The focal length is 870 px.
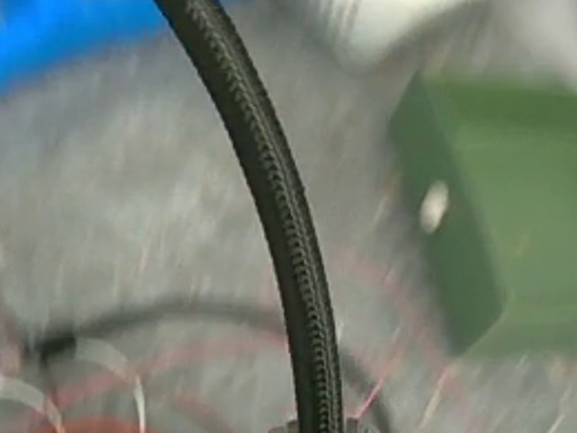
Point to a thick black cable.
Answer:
[271,203]

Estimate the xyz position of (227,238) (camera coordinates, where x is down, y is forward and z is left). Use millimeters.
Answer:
(15, 531, 36)

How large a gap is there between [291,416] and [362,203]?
16.5 centimetres

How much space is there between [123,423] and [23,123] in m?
0.20

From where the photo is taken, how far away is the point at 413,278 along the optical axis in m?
0.55

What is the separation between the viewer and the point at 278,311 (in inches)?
20.07

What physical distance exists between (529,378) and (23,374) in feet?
0.99

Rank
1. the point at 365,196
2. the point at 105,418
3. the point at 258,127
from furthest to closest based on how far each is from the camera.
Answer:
the point at 365,196, the point at 105,418, the point at 258,127

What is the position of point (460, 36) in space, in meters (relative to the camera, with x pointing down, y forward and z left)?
(-0.140, 0.706, -0.137)

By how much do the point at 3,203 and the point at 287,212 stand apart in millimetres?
425

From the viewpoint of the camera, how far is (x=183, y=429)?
45.1 centimetres

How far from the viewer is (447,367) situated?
52.0 cm

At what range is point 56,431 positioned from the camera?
16.95 inches

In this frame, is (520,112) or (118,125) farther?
(520,112)

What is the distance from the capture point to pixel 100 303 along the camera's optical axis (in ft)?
1.58

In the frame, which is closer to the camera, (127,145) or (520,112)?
(127,145)

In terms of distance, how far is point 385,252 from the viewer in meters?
0.56

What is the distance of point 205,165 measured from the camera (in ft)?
1.83
